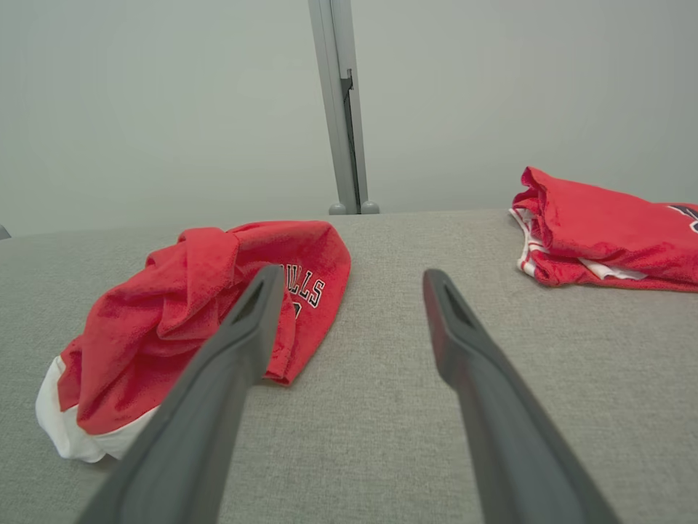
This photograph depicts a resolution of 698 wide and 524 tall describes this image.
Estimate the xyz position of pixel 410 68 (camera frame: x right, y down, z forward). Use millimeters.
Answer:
(107, -336, 608)

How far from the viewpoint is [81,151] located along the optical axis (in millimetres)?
793

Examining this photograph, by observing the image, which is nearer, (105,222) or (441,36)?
(441,36)

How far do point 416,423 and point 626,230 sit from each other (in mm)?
261

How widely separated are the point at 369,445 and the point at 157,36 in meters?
0.758

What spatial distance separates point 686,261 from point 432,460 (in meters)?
0.272

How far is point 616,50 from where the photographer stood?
21.44 inches

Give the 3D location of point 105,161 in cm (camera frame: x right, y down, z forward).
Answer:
(-54.4, -22.5, 79.8)

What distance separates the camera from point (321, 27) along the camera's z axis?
593 mm

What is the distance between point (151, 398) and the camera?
20.4 cm

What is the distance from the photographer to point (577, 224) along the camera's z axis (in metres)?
0.320

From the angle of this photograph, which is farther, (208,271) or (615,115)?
(615,115)

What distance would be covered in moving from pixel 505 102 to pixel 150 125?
0.694m

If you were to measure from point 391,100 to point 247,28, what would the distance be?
0.910ft

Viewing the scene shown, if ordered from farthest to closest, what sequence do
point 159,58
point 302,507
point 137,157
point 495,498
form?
1. point 137,157
2. point 159,58
3. point 302,507
4. point 495,498

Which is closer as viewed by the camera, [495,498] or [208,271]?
[495,498]

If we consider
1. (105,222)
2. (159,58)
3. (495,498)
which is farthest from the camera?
(105,222)

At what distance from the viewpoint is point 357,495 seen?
0.193 m

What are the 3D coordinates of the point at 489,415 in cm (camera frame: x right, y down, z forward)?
(2.7, 2.9, 6.7)

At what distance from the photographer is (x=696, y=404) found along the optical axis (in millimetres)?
208

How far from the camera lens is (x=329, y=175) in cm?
73.5

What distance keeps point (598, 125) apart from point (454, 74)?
10.80 inches

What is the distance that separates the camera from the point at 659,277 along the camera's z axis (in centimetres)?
29.2
